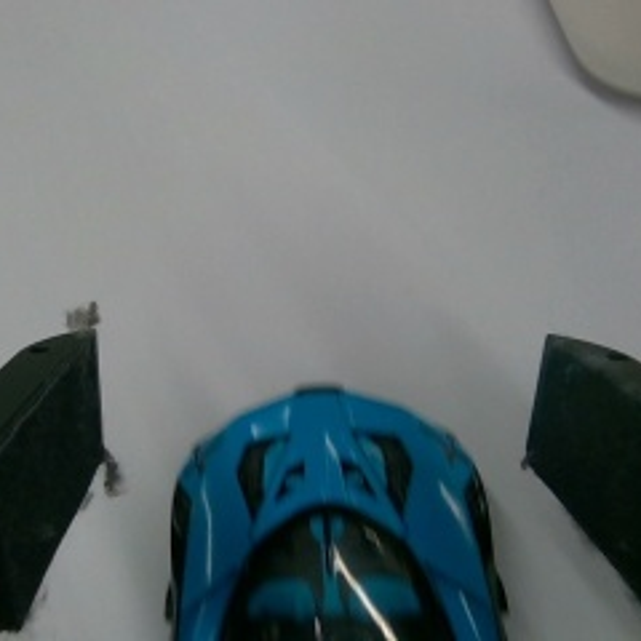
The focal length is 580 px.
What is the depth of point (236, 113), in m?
0.21
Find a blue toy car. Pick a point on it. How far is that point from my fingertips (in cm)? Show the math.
Where the fingertips would meet: pixel (304, 354), depth ≈ 11.2 cm
Blue toy car: pixel (332, 522), depth ≈ 11.8 cm
Ahead = object depth − fingertip depth = 11.8 − 11.2 = 0.6 cm
Right of the fingertips ≈ 0.6 cm
Down from the fingertips ≈ 3.5 cm
Straight-line distance = √(ahead² + right² + down²) = √(0.6² + 0.6² + 3.5²) = 3.6 cm
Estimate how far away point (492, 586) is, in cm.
11.2
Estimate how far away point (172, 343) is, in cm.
17.1
